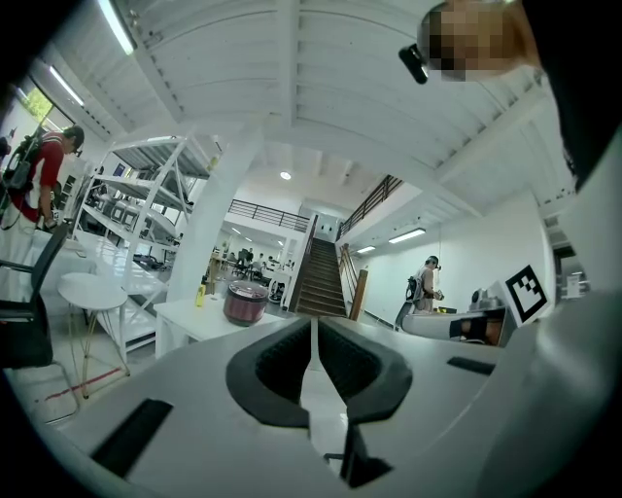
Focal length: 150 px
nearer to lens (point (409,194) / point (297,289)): point (409,194)
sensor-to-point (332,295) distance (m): 3.76
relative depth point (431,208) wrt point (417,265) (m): -0.78
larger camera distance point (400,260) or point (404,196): point (400,260)
